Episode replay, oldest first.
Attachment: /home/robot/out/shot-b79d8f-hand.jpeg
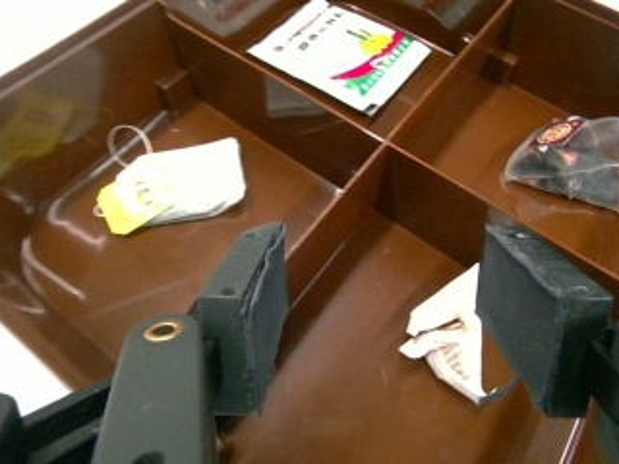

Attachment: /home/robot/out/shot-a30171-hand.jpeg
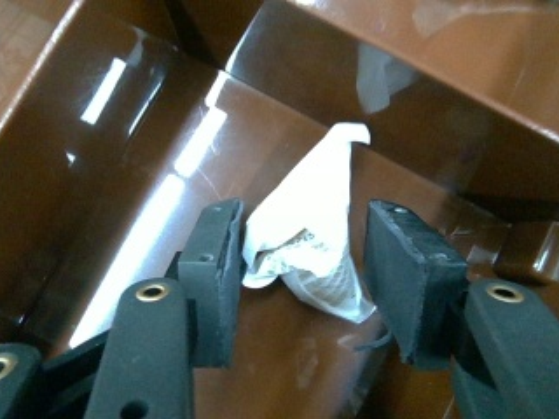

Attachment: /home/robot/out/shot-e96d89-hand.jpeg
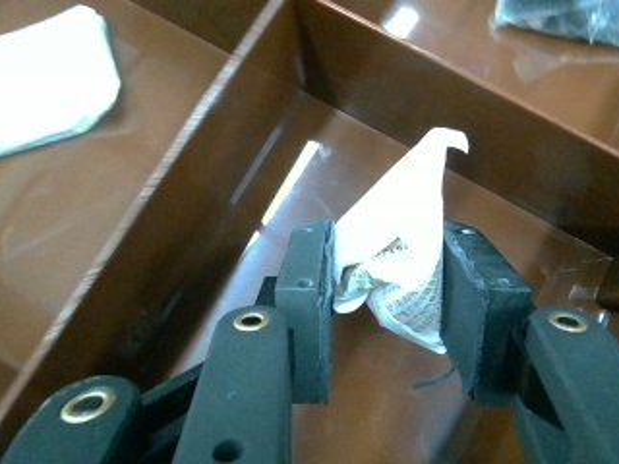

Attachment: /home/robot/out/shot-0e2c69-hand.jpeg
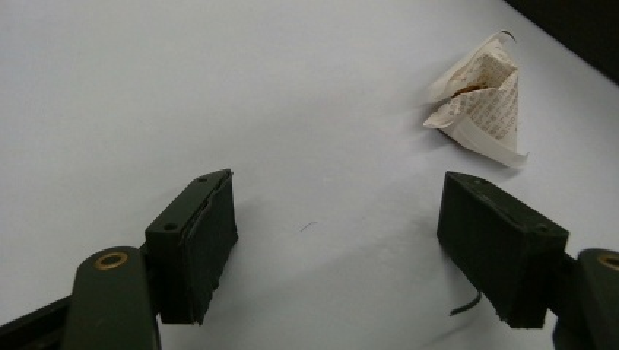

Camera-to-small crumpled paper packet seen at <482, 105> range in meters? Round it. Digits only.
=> 0.11
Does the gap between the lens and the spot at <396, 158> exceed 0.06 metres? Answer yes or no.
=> yes
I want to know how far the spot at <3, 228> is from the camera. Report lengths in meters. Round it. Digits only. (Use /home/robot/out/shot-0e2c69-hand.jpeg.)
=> 0.11
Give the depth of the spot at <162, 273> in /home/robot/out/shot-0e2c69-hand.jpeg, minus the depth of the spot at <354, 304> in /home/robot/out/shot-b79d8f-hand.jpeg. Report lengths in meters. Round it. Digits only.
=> -0.12
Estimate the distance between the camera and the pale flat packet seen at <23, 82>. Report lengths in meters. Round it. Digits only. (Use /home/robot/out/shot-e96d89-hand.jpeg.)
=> 0.14
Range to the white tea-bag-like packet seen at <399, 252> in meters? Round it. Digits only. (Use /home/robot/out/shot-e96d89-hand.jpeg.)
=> 0.09
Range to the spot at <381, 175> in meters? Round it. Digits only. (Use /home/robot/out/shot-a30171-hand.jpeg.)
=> 0.12
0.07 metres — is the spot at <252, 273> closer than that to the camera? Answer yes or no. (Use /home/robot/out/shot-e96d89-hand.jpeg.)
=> no
